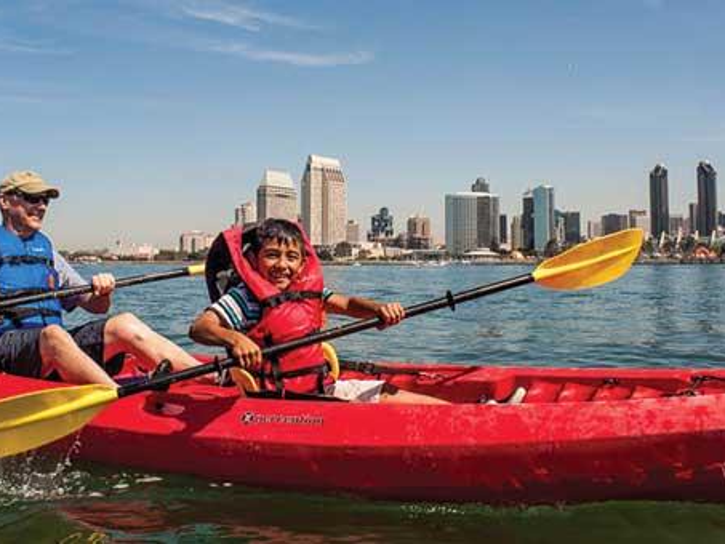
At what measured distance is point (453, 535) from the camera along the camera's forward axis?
13.9ft

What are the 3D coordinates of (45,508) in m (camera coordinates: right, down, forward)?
(-1.83, 1.36, 4.71)

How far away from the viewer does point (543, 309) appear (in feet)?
70.9

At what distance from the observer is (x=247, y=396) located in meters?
4.91

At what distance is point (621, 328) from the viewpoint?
15.9m

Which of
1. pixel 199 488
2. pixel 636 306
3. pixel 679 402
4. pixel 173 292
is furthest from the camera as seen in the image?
pixel 173 292

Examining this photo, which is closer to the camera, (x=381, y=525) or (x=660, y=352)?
(x=381, y=525)

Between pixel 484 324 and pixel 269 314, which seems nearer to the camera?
pixel 269 314

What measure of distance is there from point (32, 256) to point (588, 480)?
419 centimetres

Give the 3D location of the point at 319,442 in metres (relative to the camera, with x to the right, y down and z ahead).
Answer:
(-0.24, 0.94, 4.51)

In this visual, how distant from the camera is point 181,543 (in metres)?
4.19

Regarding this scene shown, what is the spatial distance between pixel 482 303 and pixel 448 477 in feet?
68.0

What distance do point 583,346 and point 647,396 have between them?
7668 millimetres

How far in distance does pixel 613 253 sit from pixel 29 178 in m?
4.22

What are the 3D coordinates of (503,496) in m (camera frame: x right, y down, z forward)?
(0.75, 1.19, 4.36)

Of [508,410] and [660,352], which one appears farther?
[660,352]

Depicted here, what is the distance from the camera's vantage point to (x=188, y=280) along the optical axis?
151 feet

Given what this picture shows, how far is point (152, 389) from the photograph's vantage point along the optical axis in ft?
15.9

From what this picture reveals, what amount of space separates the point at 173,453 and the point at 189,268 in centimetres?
300

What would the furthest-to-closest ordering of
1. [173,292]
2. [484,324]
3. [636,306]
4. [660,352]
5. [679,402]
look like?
[173,292]
[636,306]
[484,324]
[660,352]
[679,402]

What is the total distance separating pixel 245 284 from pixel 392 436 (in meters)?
1.25

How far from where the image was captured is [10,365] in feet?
19.1

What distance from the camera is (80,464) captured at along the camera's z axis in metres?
5.32
